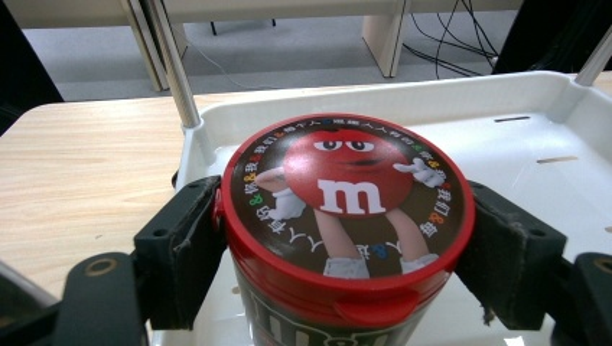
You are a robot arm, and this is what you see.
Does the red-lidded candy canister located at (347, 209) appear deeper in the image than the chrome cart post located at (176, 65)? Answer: no
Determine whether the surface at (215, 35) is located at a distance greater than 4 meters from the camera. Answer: no
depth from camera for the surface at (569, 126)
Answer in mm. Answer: approx. 270 millimeters
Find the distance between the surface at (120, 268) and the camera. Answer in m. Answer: approx. 0.061 meters
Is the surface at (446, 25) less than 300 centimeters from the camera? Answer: yes
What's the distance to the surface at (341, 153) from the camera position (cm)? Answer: approx. 8.5 centimeters
